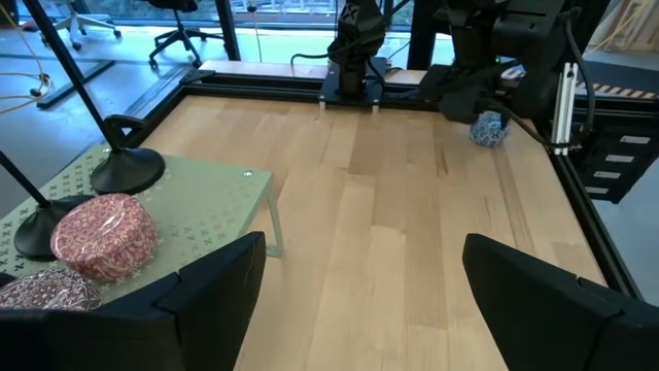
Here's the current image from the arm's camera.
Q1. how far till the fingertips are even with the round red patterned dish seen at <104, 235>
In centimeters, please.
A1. about 11.0 cm

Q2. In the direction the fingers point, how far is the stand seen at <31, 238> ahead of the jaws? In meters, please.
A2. about 0.142 m

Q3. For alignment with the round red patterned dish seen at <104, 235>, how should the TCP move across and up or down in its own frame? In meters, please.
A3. left: 0.171 m; down: 0.055 m

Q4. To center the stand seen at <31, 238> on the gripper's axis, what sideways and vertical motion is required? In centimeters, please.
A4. left: 25.7 cm; down: 7.5 cm

